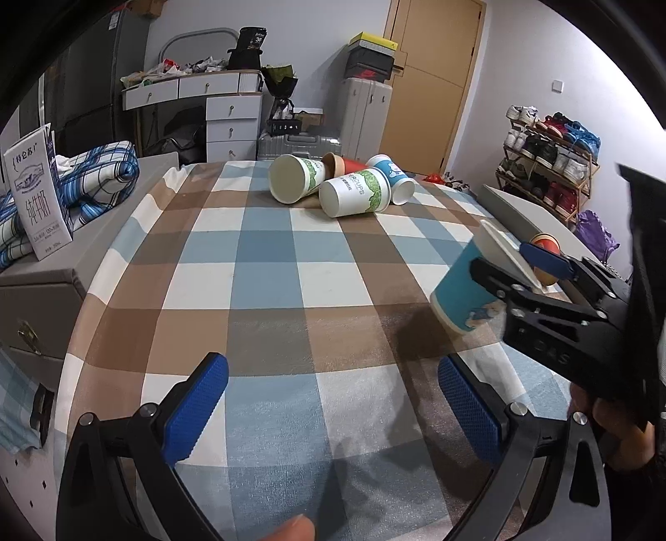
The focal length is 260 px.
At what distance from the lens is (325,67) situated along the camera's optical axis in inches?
55.35

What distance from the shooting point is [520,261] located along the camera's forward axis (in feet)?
0.575

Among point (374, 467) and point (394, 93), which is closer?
point (374, 467)

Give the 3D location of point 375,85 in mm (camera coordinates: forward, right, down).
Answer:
(1200, 254, -1221)

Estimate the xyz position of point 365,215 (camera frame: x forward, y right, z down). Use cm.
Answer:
(36.2, 4.6, -10.1)

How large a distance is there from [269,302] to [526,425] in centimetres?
19.5

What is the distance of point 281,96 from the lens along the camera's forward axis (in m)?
1.355

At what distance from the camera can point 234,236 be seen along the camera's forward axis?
271 millimetres

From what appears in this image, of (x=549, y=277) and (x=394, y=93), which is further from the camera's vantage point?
(x=394, y=93)

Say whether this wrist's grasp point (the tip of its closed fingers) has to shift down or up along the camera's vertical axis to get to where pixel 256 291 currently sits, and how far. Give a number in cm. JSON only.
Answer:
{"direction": "up", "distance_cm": 2.9}

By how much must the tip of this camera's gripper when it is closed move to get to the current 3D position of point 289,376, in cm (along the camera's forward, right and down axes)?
(3.3, -2.9, 2.7)

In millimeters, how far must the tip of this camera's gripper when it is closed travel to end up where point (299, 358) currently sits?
54

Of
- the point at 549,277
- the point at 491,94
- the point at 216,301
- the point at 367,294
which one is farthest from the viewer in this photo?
the point at 491,94

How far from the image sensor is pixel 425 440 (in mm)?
141

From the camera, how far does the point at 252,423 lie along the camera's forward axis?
134 millimetres

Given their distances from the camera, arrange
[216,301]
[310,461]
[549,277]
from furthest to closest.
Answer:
[549,277]
[216,301]
[310,461]

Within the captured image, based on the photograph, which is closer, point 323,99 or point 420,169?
point 323,99

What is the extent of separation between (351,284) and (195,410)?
18.8 cm

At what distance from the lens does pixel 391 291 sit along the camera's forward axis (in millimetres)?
247

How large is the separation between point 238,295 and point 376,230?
0.202 m

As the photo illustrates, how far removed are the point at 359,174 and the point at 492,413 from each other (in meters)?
0.320

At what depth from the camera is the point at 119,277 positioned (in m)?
0.191

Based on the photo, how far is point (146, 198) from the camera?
26.1 cm

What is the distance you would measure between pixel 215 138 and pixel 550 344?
5.679 ft

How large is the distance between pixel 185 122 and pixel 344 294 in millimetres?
1967

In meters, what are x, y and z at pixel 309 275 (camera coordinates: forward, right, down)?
(0.243, -0.023, -0.009)

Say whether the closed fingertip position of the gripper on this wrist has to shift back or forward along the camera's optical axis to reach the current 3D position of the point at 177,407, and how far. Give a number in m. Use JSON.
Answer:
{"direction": "back", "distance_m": 0.065}
